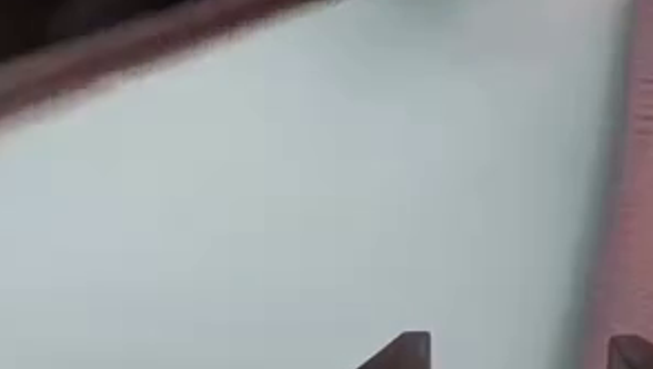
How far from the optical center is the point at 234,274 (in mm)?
207

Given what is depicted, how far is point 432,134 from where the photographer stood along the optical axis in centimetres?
25.0

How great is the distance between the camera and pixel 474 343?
0.203 meters

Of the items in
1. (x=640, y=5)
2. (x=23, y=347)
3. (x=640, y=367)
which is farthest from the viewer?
(x=640, y=5)

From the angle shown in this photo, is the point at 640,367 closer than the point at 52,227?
Yes

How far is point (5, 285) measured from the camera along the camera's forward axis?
19.6 centimetres

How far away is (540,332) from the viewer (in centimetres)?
20.7

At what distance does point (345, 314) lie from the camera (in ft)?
0.670

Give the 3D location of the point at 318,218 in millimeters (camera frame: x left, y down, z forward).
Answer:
(2, 11, 222)

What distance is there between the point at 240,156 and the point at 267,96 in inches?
1.07

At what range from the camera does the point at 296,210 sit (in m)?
0.223

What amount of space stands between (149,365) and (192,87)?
9.6 cm

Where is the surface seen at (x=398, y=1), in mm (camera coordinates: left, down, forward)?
(-29, -71, 285)

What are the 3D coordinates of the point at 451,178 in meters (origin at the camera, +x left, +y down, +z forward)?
(-0.042, -0.002, 0.239)

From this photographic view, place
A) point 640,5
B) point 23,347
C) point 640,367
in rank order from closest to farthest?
point 640,367 < point 23,347 < point 640,5

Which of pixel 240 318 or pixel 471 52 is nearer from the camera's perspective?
pixel 240 318

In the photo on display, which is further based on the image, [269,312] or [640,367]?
[269,312]

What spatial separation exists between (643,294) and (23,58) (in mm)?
203

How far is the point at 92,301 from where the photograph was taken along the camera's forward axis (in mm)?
197

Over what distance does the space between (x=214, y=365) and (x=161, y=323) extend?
0.060 ft

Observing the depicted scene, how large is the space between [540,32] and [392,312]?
0.147 meters

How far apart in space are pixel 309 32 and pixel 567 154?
10.3 centimetres

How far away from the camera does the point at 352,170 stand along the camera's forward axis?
0.235 meters
